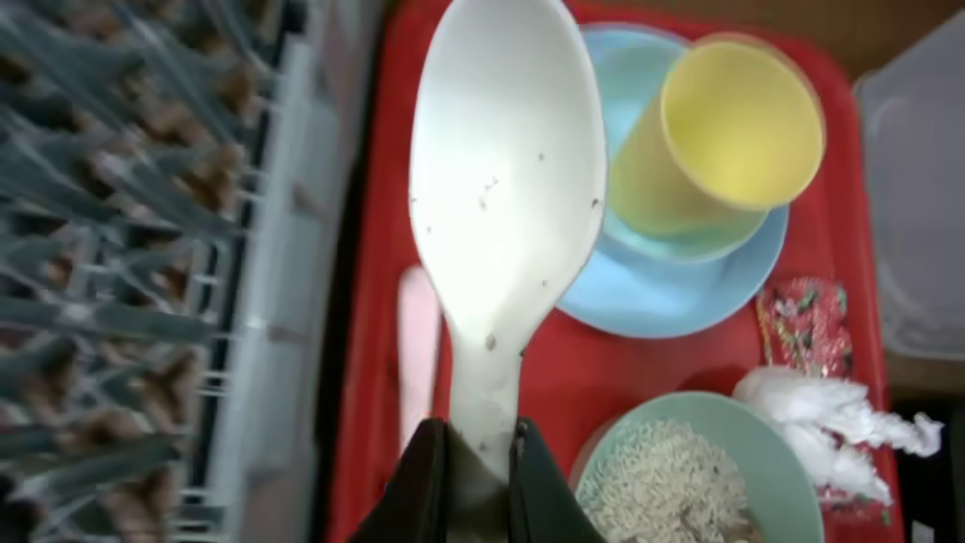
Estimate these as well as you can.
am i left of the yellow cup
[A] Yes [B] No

A

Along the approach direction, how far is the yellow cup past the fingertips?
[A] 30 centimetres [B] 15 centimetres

B

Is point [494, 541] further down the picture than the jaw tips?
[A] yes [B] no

A

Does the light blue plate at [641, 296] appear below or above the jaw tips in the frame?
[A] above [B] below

A

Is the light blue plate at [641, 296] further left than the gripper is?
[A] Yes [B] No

B

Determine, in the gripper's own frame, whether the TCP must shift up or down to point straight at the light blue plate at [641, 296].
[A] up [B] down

B

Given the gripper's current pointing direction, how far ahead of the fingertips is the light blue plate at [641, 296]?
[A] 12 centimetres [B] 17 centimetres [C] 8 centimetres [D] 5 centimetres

B

